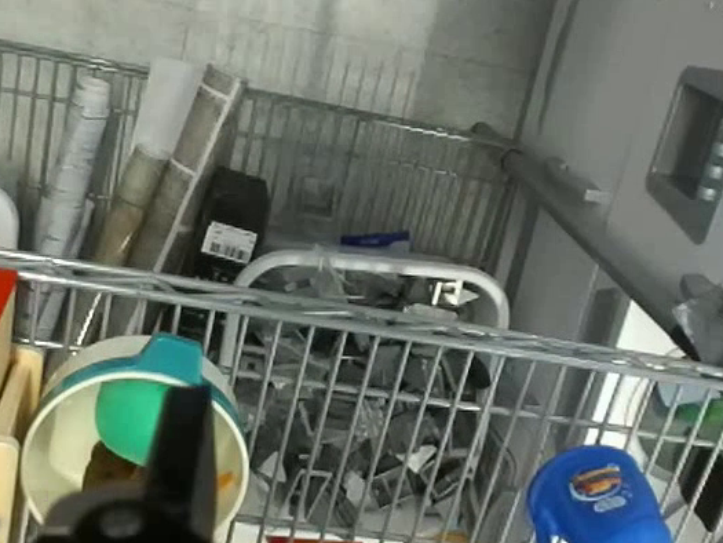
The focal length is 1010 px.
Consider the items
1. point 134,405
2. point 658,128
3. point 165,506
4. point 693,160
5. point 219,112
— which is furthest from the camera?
point 219,112

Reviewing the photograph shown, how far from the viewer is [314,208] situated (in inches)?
45.35

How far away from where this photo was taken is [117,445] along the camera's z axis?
547 millimetres

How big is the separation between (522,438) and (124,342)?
66.6 cm

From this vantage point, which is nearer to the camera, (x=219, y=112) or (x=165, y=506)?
(x=165, y=506)

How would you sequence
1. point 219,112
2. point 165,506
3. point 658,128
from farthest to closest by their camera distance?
point 219,112 > point 658,128 > point 165,506

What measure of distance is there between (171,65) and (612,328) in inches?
20.88

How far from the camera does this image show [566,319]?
1.03 metres

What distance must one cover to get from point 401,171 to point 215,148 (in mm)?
229

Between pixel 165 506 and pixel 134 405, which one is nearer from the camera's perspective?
pixel 165 506

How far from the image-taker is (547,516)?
0.60 meters

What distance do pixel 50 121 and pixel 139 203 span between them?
139mm

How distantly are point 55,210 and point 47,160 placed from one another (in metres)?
0.07

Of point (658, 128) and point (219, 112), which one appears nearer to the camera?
point (658, 128)

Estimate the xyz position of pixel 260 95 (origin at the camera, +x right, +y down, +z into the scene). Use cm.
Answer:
(-11.4, -19.7, 114.0)

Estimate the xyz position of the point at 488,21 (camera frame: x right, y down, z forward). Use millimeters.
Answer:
(153, -306, 1261)

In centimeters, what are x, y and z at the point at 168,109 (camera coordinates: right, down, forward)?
(-20.9, -17.4, 108.9)

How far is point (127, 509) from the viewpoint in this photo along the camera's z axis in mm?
116

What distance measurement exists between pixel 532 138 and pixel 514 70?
0.13 meters

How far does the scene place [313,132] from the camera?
1.17 m

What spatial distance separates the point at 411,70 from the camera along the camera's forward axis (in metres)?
1.27

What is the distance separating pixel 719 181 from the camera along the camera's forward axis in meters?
0.80

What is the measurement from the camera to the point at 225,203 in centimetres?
106.4
